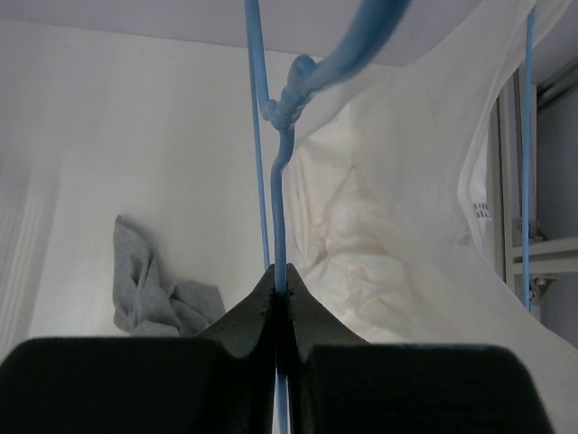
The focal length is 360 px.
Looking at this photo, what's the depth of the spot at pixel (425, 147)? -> 37.0 cm
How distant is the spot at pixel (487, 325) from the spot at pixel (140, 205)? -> 47.8 cm
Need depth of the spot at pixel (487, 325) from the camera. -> 25.7 cm
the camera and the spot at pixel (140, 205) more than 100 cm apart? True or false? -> false
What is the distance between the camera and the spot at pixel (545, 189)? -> 56.4 cm
